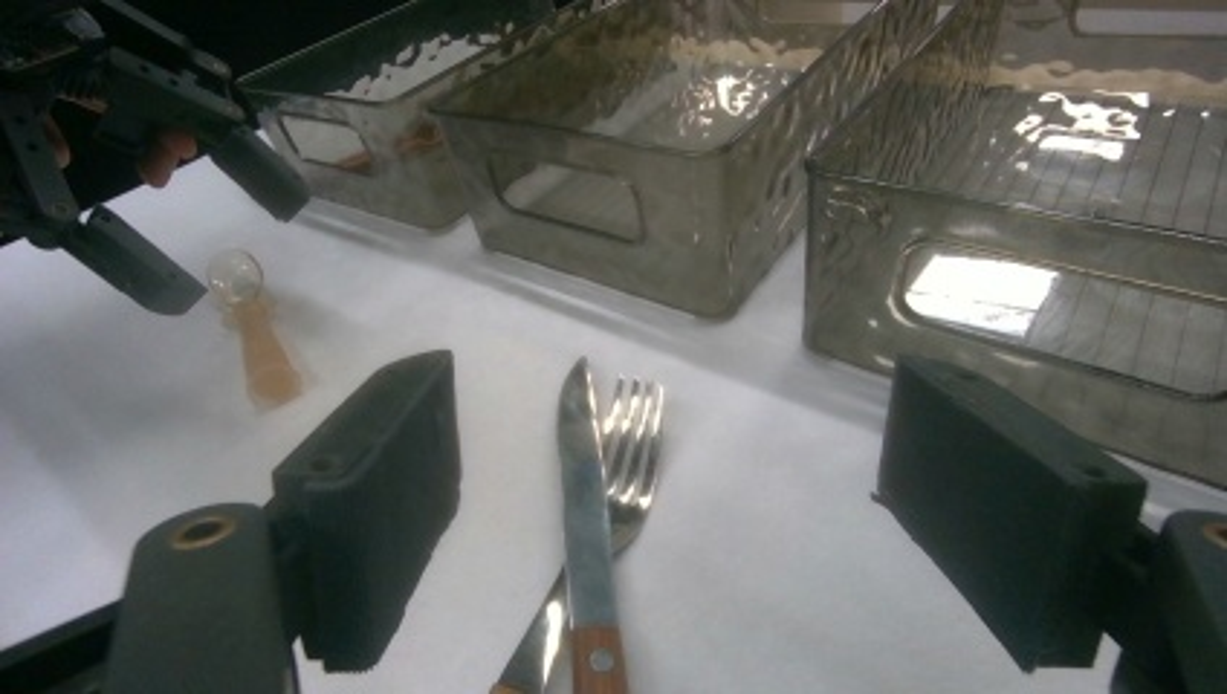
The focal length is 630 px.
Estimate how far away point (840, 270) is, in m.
0.207
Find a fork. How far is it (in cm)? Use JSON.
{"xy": [632, 435], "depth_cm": 22.4}
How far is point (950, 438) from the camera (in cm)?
8.3
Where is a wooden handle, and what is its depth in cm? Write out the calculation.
Pixel: (597, 660)
Opposite edges: (574, 660), (623, 660)
Apparent size = 623 - 574 = 49 px
Real size ≈ 1.3 cm
Distance = focal length × real size / apparent size = 630 × 1.3 / 49 = 16.7 cm
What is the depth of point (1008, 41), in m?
0.352
